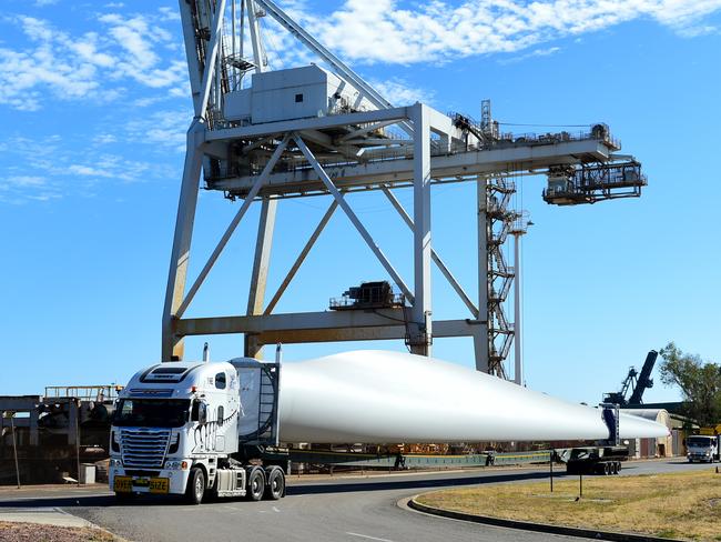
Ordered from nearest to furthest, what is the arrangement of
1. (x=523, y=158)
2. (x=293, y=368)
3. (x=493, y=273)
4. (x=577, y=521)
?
(x=577, y=521) → (x=293, y=368) → (x=523, y=158) → (x=493, y=273)

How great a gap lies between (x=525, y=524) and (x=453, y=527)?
5.00ft

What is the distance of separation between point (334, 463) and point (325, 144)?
106ft

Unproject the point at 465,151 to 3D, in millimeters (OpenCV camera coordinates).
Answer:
(6017, -6844, 60344)

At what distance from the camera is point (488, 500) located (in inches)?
1161

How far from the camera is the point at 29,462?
47781 mm

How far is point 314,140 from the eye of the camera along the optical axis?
200 feet

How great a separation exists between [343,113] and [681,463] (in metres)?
31.9

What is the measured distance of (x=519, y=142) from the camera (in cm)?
5850

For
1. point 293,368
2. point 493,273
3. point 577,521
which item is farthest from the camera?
point 493,273

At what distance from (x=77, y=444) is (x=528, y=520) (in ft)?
86.2

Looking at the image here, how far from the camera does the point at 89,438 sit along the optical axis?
154 ft

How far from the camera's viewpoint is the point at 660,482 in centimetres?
3928

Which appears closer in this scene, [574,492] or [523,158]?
[574,492]

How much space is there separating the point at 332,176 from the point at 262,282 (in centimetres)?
1024

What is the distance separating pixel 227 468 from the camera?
27531 millimetres

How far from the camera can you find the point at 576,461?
158ft

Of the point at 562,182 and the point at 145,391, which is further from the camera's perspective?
the point at 562,182

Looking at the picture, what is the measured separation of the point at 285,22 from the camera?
6444 centimetres

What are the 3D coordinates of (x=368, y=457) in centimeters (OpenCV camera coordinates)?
(27, 607, 3438)

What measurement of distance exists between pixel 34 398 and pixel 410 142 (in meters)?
25.1

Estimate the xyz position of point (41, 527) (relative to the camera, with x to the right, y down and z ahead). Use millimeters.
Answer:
(-5588, 4480, 18422)
